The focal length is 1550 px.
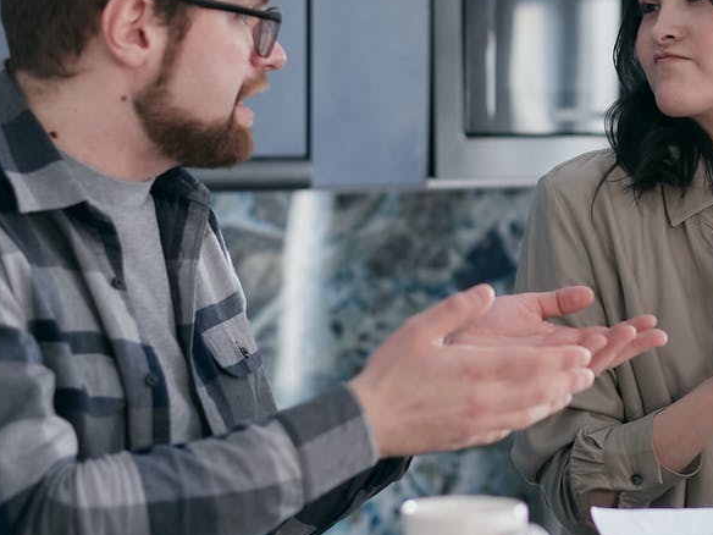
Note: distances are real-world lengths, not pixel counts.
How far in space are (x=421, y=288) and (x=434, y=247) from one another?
10 centimetres

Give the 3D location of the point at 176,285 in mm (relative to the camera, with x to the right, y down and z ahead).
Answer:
(-177, 17, 1541)

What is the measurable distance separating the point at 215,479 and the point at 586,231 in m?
0.92

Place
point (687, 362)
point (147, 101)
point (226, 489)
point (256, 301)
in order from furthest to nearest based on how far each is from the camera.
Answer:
point (256, 301), point (687, 362), point (147, 101), point (226, 489)

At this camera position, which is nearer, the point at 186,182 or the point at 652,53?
the point at 186,182

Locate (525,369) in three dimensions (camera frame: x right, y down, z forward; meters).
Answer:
(0.13, 0.08, 1.20)

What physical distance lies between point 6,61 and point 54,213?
0.19 meters

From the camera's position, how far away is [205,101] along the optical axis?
149 centimetres

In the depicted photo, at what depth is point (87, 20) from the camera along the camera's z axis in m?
1.45

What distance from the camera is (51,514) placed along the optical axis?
114cm

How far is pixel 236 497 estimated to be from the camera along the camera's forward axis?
1.18m

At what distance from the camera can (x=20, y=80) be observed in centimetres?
148

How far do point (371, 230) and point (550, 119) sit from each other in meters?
0.58

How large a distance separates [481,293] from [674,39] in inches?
35.7

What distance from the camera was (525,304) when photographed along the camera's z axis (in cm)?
149

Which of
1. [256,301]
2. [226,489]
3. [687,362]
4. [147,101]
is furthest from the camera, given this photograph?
[256,301]

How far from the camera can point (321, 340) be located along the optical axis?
3.38m

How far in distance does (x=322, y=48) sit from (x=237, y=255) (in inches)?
25.9

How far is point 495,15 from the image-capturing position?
2875 millimetres

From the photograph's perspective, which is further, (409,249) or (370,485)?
(409,249)

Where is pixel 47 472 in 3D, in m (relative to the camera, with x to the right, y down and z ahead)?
(-0.23, 0.15, 1.16)

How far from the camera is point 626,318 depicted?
78.3 inches

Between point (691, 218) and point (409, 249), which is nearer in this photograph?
point (691, 218)
